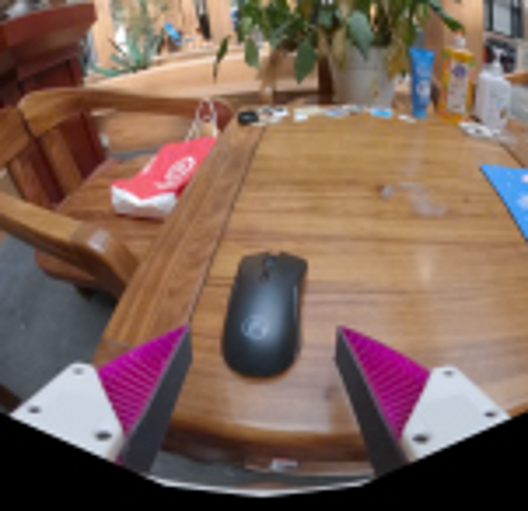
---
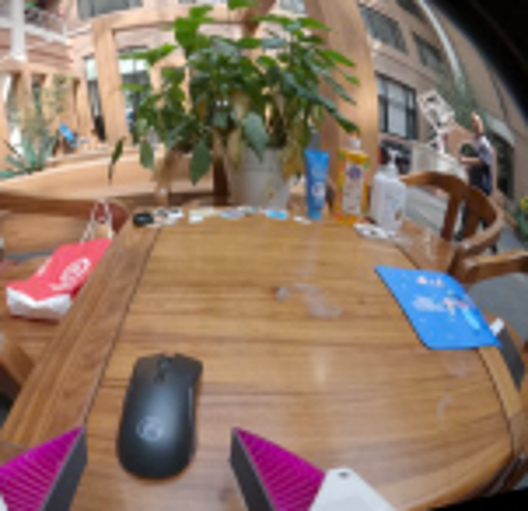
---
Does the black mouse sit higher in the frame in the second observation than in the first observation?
no
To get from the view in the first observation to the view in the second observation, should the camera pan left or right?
right
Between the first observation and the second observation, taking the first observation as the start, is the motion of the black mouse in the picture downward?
yes
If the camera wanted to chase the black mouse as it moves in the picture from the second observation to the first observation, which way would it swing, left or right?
right
